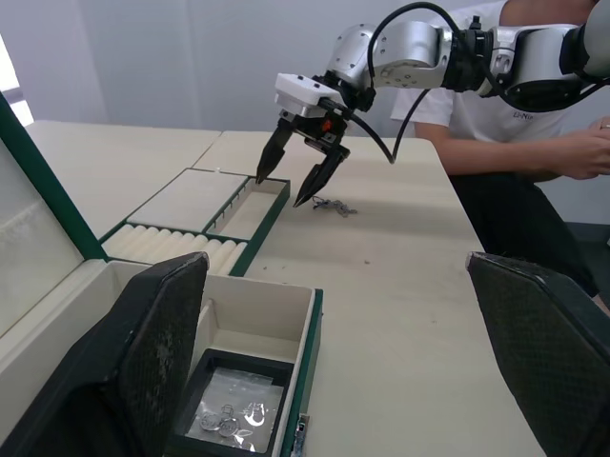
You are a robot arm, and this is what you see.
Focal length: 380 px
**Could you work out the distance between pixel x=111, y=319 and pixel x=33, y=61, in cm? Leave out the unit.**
108.1

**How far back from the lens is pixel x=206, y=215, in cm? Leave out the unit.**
42.4

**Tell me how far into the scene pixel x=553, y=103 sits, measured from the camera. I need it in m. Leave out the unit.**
0.343

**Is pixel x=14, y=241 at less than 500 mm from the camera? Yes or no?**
Yes.

